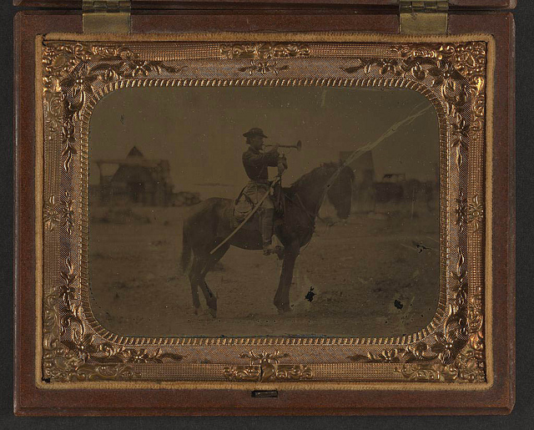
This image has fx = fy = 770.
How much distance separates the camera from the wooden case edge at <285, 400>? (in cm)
The camera is 18.8 cm from the wooden case edge at <285, 400>.
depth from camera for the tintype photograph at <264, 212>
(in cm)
Roughly 18.5 cm.
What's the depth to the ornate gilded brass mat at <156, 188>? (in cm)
Roughly 18.5 cm.
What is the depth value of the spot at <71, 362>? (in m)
Somewhere near 0.186 m.
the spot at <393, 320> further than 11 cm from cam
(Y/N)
Y
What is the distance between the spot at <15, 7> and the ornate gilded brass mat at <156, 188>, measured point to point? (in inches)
I'd say 2.3 in.
